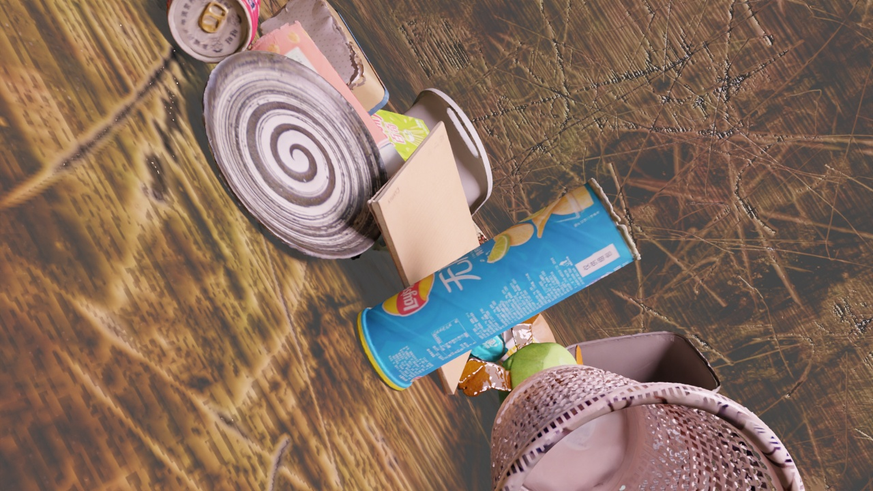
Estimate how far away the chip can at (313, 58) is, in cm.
59.2
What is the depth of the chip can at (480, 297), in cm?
48.1
